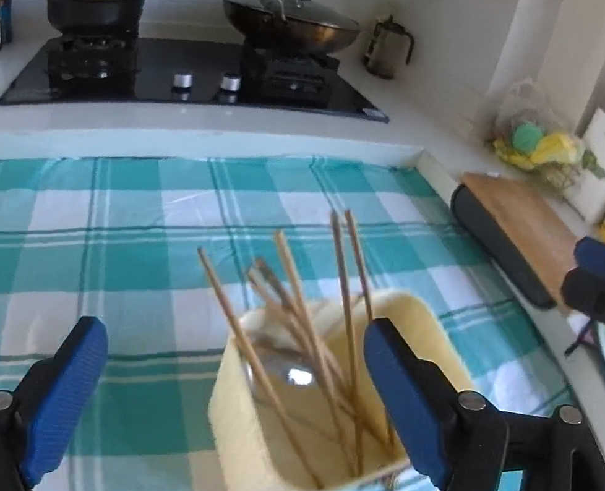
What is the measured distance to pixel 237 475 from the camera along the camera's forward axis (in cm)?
23.2

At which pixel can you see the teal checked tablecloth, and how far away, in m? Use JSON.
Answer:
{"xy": [39, 244], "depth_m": 0.364}

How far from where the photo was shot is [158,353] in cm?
32.8

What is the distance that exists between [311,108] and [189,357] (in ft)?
1.742

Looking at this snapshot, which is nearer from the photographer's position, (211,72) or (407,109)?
(211,72)

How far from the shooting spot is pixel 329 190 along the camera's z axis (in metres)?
0.609

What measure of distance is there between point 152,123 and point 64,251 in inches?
9.73

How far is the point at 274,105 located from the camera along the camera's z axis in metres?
0.668

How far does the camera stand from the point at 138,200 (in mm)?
467

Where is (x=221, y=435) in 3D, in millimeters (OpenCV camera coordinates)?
(-57, 148, 267)

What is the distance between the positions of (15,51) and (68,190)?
21.95 inches

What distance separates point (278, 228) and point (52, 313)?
29.6cm

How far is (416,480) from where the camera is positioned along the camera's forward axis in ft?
1.001

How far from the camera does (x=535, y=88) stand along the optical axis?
77.7cm

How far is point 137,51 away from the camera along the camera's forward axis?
73.7cm

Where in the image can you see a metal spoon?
[292, 374]

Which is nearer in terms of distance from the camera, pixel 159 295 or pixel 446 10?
pixel 159 295

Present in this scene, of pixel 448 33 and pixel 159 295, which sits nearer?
pixel 159 295

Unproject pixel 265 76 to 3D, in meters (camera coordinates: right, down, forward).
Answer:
(-0.070, -0.355, 0.748)
